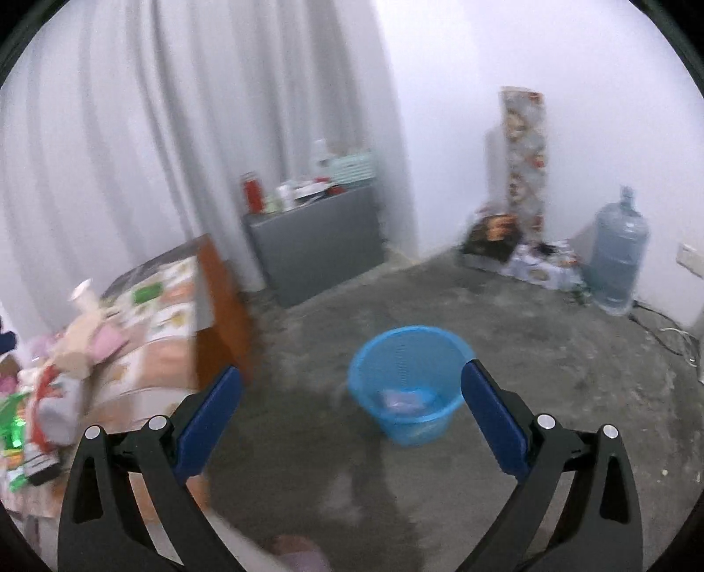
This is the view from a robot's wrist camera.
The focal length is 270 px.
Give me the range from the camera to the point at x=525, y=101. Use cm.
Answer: 69.9 cm
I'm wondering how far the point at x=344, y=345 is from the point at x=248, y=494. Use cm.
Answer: 58.3 cm
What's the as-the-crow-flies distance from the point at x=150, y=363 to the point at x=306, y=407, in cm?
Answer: 53.7 cm
